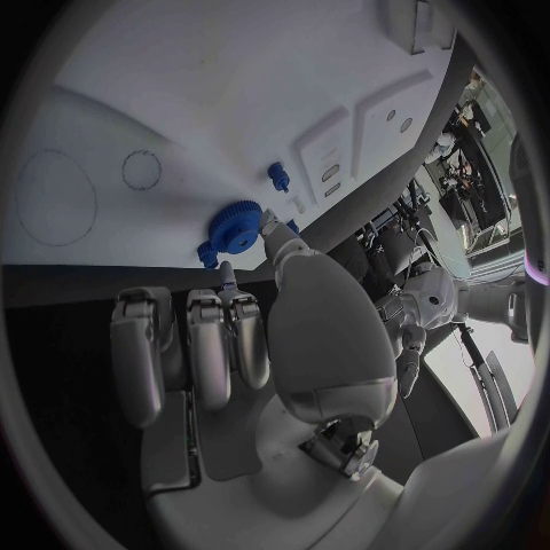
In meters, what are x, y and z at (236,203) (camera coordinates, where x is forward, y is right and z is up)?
(0.126, -0.029, 0.049)

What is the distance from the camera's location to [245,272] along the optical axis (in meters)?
0.31

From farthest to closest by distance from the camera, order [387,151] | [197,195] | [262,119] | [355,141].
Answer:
[387,151]
[355,141]
[197,195]
[262,119]

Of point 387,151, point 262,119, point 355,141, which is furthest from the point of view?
point 387,151

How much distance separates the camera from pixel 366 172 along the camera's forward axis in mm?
182

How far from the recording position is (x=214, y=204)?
4.49 inches

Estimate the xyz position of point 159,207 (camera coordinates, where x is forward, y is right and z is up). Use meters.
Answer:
(0.085, -0.075, 0.036)

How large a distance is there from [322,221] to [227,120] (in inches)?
10.60

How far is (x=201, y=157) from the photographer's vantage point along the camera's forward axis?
0.246ft

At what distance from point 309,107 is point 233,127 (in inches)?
2.12

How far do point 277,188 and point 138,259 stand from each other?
0.13m

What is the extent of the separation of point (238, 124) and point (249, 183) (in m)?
0.05

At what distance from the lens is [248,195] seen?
0.13 metres

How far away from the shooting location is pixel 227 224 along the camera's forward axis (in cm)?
12.5

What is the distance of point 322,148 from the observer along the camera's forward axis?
0.11 meters

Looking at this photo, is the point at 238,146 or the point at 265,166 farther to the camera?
the point at 265,166

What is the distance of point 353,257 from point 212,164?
1310mm

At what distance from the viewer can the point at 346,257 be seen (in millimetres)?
1180

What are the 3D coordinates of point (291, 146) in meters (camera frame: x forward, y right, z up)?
(0.103, 0.016, 0.079)

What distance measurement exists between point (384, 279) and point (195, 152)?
2641 millimetres

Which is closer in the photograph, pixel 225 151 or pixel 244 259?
pixel 225 151

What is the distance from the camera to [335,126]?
92mm

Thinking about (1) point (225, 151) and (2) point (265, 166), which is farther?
(2) point (265, 166)
